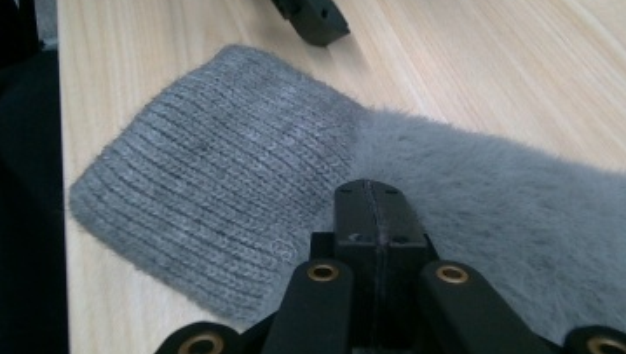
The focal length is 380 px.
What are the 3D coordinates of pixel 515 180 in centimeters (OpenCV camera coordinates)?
(6.0, 0.1, 10.9)

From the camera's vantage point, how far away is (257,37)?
6.85 inches

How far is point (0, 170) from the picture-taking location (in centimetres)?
23.0

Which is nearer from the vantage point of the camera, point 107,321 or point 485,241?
point 485,241

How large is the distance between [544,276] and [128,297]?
4.95 inches

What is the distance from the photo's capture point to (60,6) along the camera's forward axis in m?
0.199

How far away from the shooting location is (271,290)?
96 millimetres

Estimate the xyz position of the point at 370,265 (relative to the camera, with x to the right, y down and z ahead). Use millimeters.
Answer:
(12, 18, 76)

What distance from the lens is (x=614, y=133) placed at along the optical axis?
0.134m

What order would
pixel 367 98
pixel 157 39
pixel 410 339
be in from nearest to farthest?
pixel 410 339 < pixel 367 98 < pixel 157 39

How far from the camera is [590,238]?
0.095 metres

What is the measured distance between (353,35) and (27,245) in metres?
0.206

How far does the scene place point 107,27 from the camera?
18.8 cm

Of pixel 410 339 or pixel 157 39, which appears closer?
pixel 410 339

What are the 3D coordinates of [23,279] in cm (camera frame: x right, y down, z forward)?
(-15.3, 5.5, 20.4)

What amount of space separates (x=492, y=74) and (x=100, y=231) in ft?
0.520

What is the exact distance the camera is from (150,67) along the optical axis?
0.173 meters

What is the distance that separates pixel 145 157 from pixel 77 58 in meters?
0.083

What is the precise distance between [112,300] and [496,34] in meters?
0.181

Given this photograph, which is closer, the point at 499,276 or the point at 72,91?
the point at 499,276

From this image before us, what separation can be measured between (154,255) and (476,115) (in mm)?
124

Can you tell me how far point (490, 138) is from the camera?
0.451 ft

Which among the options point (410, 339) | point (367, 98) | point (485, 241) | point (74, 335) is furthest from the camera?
point (367, 98)
